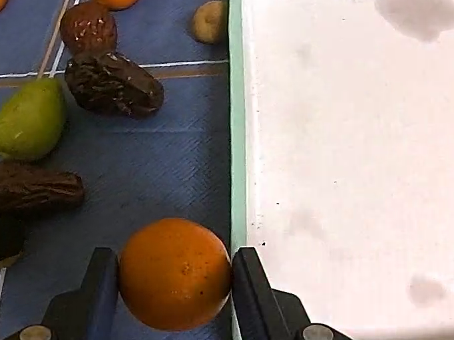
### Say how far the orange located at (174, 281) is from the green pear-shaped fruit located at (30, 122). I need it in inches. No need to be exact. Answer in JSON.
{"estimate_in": 5}

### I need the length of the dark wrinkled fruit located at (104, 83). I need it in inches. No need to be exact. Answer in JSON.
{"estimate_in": 2}

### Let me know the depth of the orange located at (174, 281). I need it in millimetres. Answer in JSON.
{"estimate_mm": 106}

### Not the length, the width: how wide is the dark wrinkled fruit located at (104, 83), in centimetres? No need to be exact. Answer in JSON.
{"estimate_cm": 3}

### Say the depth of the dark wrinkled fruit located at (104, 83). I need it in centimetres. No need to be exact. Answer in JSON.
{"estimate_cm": 20}

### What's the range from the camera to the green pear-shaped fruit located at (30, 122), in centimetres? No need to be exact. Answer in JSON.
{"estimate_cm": 20}

